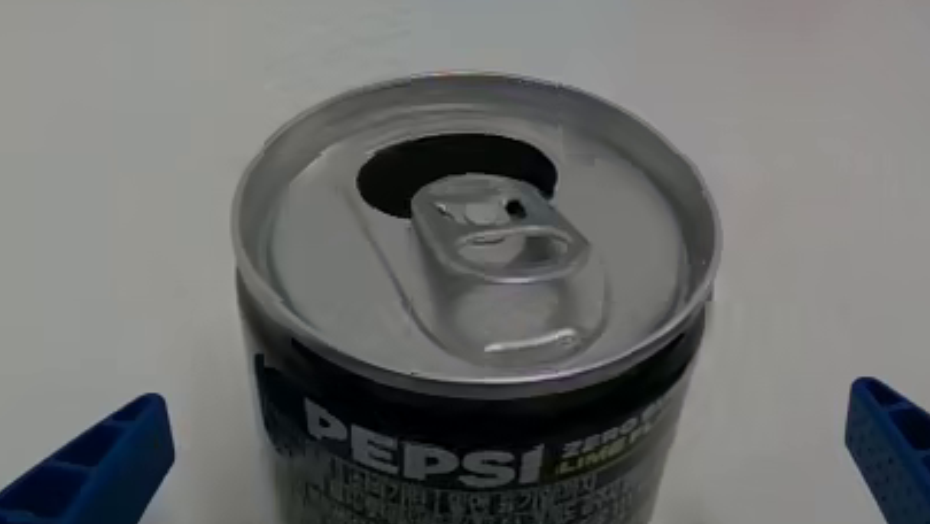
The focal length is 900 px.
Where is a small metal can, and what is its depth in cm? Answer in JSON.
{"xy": [469, 361], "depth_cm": 8.2}
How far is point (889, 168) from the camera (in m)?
0.289
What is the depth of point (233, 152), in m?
0.276
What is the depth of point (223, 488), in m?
0.181
